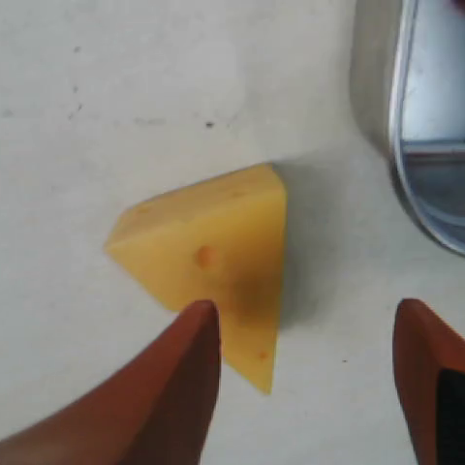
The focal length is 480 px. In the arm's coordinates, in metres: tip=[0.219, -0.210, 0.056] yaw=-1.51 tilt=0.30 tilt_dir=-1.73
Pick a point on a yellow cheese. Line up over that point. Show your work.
Yellow cheese: at (211, 256)
Where the gripper would land: (283, 285)
Gap right in the image ≈ -0.019 m
Gap up in the image ≈ 0.012 m
Image right, in the arm's axes = (cos(yaw), sin(yaw)) = (cos(-1.51), sin(-1.51)) = (0.061, -0.998)
Image up, in the arm's axes = (-sin(yaw), cos(yaw)) = (0.998, 0.061)
Move = gap right × image right + gap up × image up = -0.019 × (0.061, -0.998) + 0.012 × (0.998, 0.061) = (0.011, 0.020) m
Target = tip + move = (0.219, -0.210) + (0.011, 0.020) = (0.230, -0.190) m
Distance to move = √(0.011² + 0.020²) = 0.023 m
Already lined up (within 0.02 m)? 0.023 ≥ 0.02, so no
